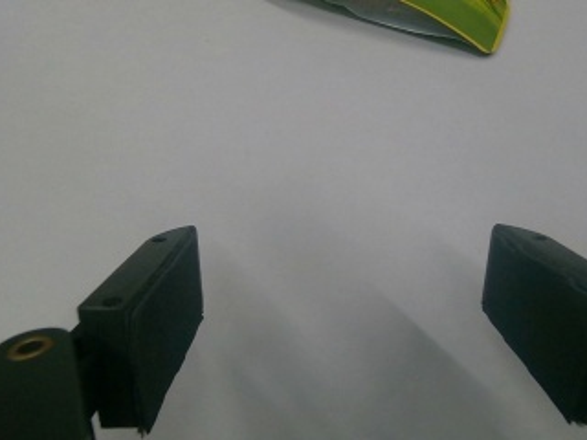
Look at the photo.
The distance between the camera and pixel (270, 68) comes out to 18.5 cm.
Pixel (72, 37) is farther from the camera than pixel (151, 198) by 5.1 cm.
The estimated depth of pixel (158, 94) from the camera is 17.3 cm.
